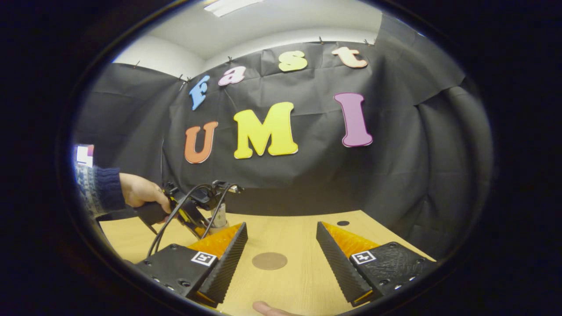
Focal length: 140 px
<question>Please compare the spot at pixel (261, 70) and the spot at pixel (364, 172) and say which is nearer to the camera.</question>
<answer>the spot at pixel (364, 172)</answer>
<question>Estimate how far the spot at pixel (364, 172) lies from the spot at pixel (261, 70) in the physical scene.</question>
<answer>972 mm</answer>
<question>Looking at this photo, what's the depth of the spot at pixel (377, 149)?</question>
<answer>548 mm</answer>
<question>Using depth, how far is the spot at pixel (343, 122) from the spot at pixel (292, 102)?</question>
<answer>293 mm</answer>
<question>Is it the spot at pixel (292, 102) or the spot at pixel (343, 122) that's farther from the camera?</question>
<answer>the spot at pixel (292, 102)</answer>
<question>How far away from the viewer does the spot at pixel (308, 177) sit?</question>
<answer>644 mm</answer>
<question>the spot at pixel (357, 84) further than 1100 mm from cam
Yes or no?</question>
<answer>no</answer>
